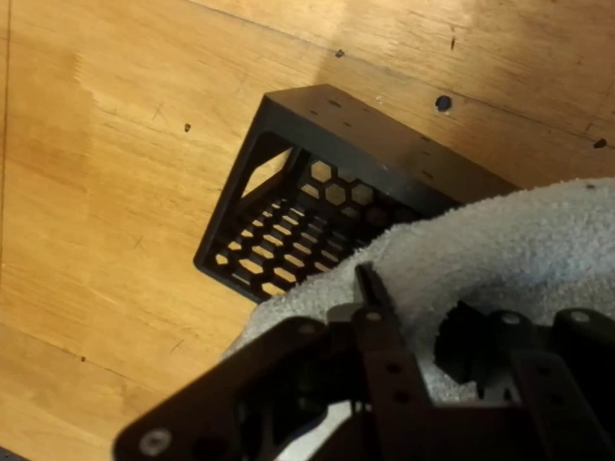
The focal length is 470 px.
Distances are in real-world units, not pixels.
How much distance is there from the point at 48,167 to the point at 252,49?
18.4 centimetres

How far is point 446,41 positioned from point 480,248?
174 millimetres

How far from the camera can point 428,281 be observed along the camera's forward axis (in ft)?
0.463

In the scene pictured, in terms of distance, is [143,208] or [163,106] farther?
[143,208]

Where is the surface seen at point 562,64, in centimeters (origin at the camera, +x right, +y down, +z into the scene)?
(14.1, -9.2, 26.1)

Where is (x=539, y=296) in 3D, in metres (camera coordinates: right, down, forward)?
(0.071, 0.020, 0.144)

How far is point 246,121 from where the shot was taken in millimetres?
310

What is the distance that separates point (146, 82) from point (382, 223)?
0.183 m

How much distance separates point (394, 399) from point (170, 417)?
0.043 m

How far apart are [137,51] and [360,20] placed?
14.8cm

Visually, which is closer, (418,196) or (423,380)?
(423,380)

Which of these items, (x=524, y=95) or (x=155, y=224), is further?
(x=155, y=224)

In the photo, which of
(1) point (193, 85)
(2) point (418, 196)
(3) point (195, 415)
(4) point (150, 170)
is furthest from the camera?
(4) point (150, 170)

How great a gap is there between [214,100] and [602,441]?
0.285 meters

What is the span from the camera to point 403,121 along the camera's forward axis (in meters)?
0.289

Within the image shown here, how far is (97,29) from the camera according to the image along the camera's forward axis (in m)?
0.312

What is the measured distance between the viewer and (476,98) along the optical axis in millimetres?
276

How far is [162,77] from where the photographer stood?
1.024 ft

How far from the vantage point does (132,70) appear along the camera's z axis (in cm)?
31.5

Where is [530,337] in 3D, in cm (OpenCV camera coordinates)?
(5.5, 2.6, 11.6)

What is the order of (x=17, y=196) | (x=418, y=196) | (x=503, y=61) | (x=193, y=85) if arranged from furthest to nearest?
(x=17, y=196) > (x=193, y=85) > (x=503, y=61) > (x=418, y=196)

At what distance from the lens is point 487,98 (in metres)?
0.274

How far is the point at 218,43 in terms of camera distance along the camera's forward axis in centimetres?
29.7
